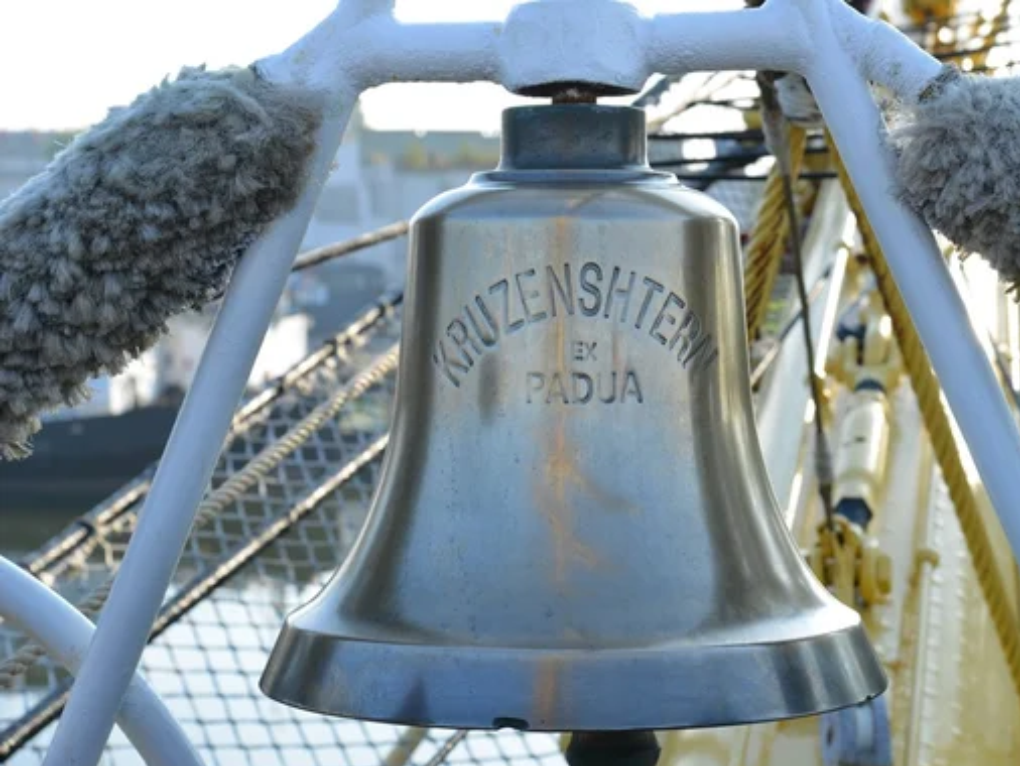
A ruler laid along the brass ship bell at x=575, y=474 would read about 0.43 meters.
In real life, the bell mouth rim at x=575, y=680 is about 0.41 meters long.
